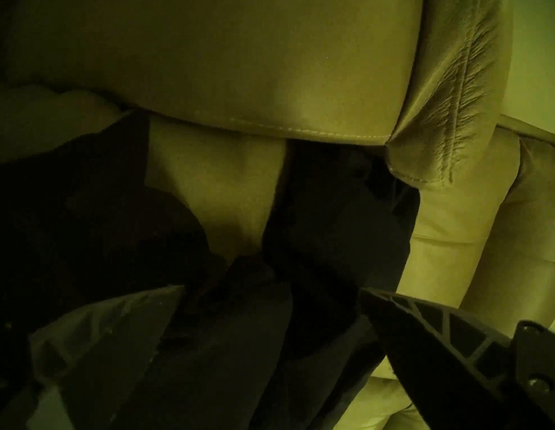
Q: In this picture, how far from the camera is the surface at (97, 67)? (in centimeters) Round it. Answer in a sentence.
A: Seen from the camera, the surface at (97, 67) lies at a depth of 14cm.
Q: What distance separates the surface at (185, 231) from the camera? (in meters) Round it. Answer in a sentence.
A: The range from the camera to the surface at (185, 231) is 0.16m.
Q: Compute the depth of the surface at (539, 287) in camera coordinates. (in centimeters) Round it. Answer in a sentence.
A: Measured from the camera, the surface at (539, 287) is 53cm away.
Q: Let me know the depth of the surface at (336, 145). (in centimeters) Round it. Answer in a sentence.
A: Seen from the camera, the surface at (336, 145) lies at a depth of 20cm.
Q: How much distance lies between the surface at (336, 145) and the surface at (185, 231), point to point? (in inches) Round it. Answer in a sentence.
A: distance from the surface at (336, 145) to the surface at (185, 231) is roughly 5in
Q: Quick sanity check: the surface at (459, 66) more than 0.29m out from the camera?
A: No
